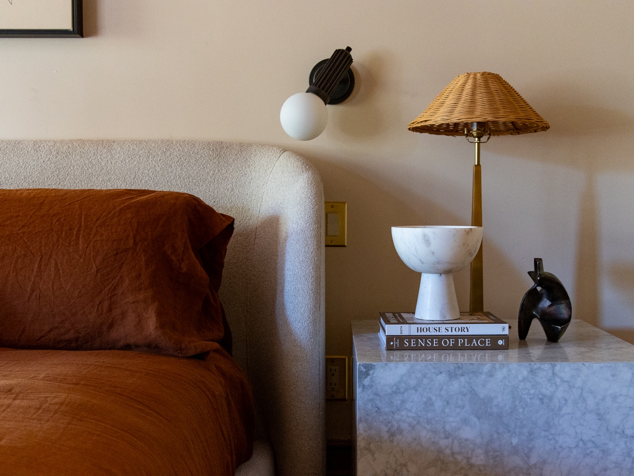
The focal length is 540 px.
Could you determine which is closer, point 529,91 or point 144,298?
point 144,298

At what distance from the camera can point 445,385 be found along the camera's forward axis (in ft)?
2.86

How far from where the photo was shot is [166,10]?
4.21 feet

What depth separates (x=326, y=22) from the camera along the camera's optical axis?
128cm

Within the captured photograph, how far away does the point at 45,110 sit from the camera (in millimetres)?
1309

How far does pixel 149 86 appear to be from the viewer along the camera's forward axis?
4.26 ft

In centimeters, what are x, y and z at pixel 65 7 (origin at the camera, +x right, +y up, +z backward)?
(-59, 54, -127)

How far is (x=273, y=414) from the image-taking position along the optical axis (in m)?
1.12

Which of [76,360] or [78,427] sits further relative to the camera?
[76,360]

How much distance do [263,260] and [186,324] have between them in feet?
0.94

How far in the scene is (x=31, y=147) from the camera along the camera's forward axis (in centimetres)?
124

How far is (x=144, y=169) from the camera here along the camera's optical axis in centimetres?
123

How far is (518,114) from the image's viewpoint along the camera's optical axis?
1.06 m

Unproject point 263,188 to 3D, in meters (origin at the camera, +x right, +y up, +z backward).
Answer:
(-0.12, 0.11, -1.21)

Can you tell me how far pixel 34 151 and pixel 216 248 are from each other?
540 mm

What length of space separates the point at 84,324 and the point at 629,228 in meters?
1.21

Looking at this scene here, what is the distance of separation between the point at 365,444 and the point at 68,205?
2.14 ft

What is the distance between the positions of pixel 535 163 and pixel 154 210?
35.1 inches

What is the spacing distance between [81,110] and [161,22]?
28 cm

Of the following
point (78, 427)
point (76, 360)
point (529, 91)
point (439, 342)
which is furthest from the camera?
point (529, 91)

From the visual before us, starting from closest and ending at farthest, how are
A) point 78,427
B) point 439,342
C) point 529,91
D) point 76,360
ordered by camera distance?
point 78,427, point 76,360, point 439,342, point 529,91

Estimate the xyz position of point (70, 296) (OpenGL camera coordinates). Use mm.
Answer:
(-400, -96, -880)

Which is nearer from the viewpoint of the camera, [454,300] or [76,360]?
[76,360]
